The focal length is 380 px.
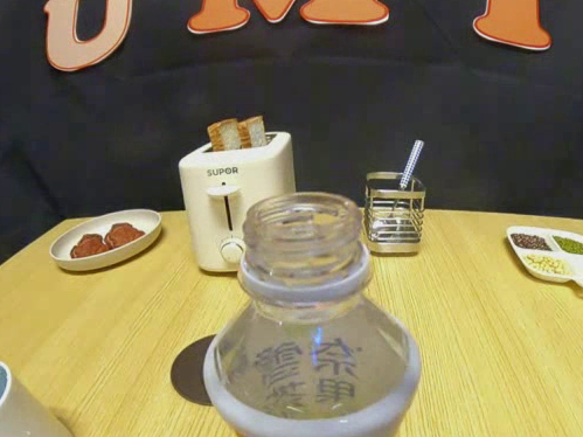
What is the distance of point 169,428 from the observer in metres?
0.238

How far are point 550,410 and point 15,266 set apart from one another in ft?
2.781

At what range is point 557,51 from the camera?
51.9 centimetres

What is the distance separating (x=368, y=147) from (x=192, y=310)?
0.432m

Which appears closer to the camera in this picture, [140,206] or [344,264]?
[344,264]

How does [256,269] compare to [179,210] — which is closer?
[256,269]

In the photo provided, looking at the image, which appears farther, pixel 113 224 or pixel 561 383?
pixel 113 224

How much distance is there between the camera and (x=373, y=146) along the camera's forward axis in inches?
25.64

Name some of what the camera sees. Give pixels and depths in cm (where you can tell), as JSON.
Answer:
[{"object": "bottle", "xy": [313, 375], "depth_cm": 9.0}, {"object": "dark round coaster", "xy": [189, 372], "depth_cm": 29.8}, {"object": "plate", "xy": [106, 240], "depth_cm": 58.5}, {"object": "white cup", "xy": [5, 432]}, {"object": "wooden counter", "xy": [575, 387], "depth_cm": 22.4}, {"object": "wire holder", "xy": [394, 209]}]

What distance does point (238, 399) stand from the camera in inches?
3.71

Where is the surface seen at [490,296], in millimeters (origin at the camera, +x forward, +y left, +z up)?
(379, -221, -92)

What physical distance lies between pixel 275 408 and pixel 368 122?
61.6cm

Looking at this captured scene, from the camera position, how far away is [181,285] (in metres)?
0.463

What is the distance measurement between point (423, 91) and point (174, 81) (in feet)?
1.469

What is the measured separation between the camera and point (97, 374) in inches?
11.98

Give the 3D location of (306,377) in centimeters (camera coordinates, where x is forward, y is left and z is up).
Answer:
(9.0, -0.3, -4.6)

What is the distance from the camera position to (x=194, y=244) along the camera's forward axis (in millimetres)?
478

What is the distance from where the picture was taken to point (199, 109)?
687 millimetres
